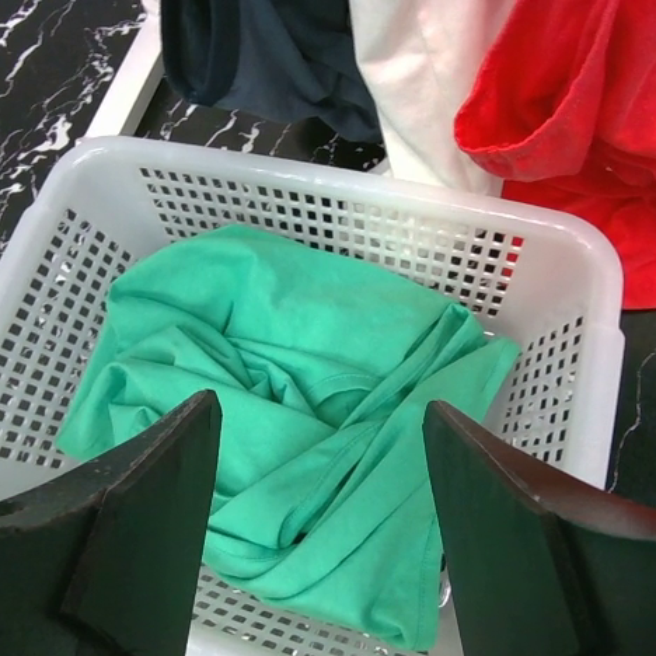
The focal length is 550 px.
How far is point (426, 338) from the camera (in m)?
0.326
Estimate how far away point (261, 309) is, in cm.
33.0
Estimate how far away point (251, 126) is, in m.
0.473
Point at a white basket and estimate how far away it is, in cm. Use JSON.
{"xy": [536, 272], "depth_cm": 32.2}
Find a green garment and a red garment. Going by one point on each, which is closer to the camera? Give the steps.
Green garment: at (324, 351), depth ~ 32.1 cm
Red garment: at (620, 108), depth ~ 23.0 cm
Compare the depths: 23.0 < 32.1
Closer: red garment
